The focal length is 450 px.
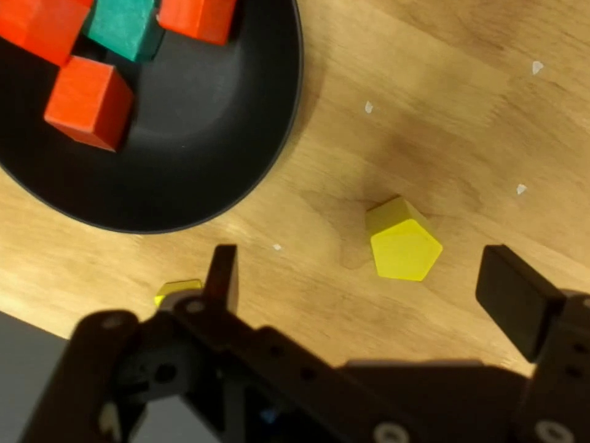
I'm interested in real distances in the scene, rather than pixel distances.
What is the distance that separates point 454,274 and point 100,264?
9.63 inches

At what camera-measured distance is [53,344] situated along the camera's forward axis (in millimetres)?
349

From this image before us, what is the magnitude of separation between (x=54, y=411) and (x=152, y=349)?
0.100 feet

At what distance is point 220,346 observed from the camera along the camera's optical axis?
9.3 cm

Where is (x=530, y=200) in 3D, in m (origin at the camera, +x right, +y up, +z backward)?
(0.143, 0.013, -0.279)

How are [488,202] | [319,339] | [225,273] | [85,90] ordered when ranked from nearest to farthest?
[225,273]
[85,90]
[488,202]
[319,339]

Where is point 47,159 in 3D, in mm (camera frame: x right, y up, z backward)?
(-137, 35, -246)

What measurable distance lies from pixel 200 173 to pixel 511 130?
7.18 inches

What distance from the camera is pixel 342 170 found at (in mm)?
281

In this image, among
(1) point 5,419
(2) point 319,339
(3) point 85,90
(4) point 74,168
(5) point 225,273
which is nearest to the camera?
(5) point 225,273

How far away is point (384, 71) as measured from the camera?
259 millimetres

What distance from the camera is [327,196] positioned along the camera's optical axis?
0.29 metres

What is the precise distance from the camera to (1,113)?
0.759 ft

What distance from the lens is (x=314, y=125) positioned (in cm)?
27.2

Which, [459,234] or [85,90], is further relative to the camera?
[459,234]

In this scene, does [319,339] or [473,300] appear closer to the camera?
[473,300]

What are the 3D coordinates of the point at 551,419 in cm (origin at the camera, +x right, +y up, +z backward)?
(4.0, -3.1, -7.2)

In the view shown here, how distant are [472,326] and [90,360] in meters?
0.28

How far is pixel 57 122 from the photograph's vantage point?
228 millimetres

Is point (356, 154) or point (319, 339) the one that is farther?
point (319, 339)

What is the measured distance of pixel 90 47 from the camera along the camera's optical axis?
25.8 centimetres

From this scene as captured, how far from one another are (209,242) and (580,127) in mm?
234

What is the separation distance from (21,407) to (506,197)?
414 millimetres
